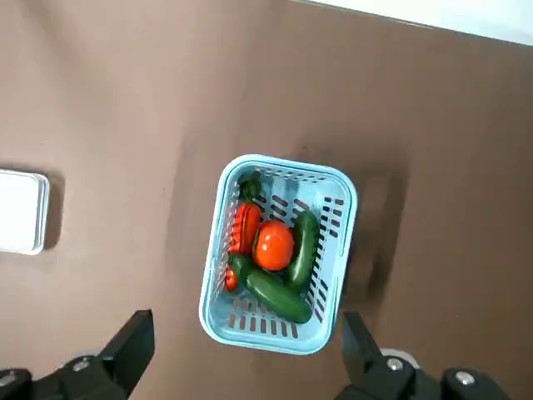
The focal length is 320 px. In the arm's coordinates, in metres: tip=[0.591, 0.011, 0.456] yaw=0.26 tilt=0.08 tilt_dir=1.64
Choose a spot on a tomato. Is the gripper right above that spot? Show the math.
Tomato: pixel (273, 245)
Spot straight below the gripper: (260, 224)
Gap right in the picture: about 0.022 m
Gap up in the picture: about -0.031 m
Picture right, in the arm's axes = (cos(yaw), sin(yaw)) = (cos(0.26), sin(0.26)) = (0.966, 0.257)
Picture up, in the arm's axes = (-sin(yaw), cos(yaw)) = (-0.257, 0.966)
Move = gap right * picture right + gap up * picture up = 0.022 * (0.966, 0.257) + (-0.031) * (-0.257, 0.966) = (0.029, -0.024) m
Target = tip + move = (0.591, 0.011) + (0.029, -0.024) = (0.620, -0.013) m
Distance to move = sqrt(0.029^2 + (-0.024)^2) = 0.038 m
Lined up (within 0.02 m)? 0.038 >= 0.02, so no
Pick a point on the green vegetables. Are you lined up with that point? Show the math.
Green vegetables: pixel (275, 292)
Spot straight below the gripper: (260, 224)
Gap right in the picture: about 0.024 m
Gap up in the picture: about -0.108 m
Picture right, in the arm's axes = (cos(yaw), sin(yaw)) = (cos(0.26), sin(0.26)) = (0.966, 0.257)
Picture up, in the arm's axes = (-sin(yaw), cos(yaw)) = (-0.257, 0.966)
Move = gap right * picture right + gap up * picture up = 0.024 * (0.966, 0.257) + (-0.108) * (-0.257, 0.966) = (0.051, -0.098) m
Target = tip + move = (0.591, 0.011) + (0.051, -0.098) = (0.642, -0.087) m
Distance to move = sqrt(0.051^2 + (-0.098)^2) = 0.110 m
Lined up (within 0.02 m)? 0.110 >= 0.02, so no
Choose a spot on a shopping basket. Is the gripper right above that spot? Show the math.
Shopping basket: pixel (334, 251)
Spot straight below the gripper: (260, 224)
Gap right in the picture: about 0.113 m
Gap up in the picture: about -0.033 m
Picture right, in the arm's axes = (cos(yaw), sin(yaw)) = (cos(0.26), sin(0.26)) = (0.966, 0.257)
Picture up, in the arm's axes = (-sin(yaw), cos(yaw)) = (-0.257, 0.966)
Move = gap right * picture right + gap up * picture up = 0.113 * (0.966, 0.257) + (-0.033) * (-0.257, 0.966) = (0.118, -0.003) m
Target = tip + move = (0.591, 0.011) + (0.118, -0.003) = (0.709, 0.008) m
Distance to move = sqrt(0.118^2 + (-0.003)^2) = 0.118 m
Lined up (within 0.02 m)? 0.118 >= 0.02, so no
